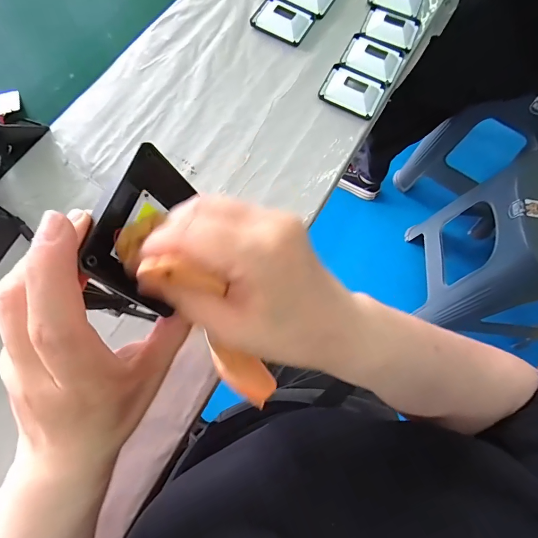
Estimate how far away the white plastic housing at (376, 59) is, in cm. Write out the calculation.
Opposite edges: (347, 47), (398, 70)
Real size ≈ 7.7 cm
Size in the image = √((398 - 347)² + (70 - 47)²) = 56 px
Focal length ≈ 350 px
Distance from the camera = focal length × real size / size in the image = 350 × 7.7 / 56 = 48.1 cm
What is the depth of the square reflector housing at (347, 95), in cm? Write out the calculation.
Opposite edges: (325, 79), (378, 104)
Real size ≈ 7.8 cm
Size in the image = √((378 - 325)² + (104 - 79)²) = 59 px
Distance from the camera = focal length × real size / size in the image = 350 × 7.8 / 59 = 46.3 cm
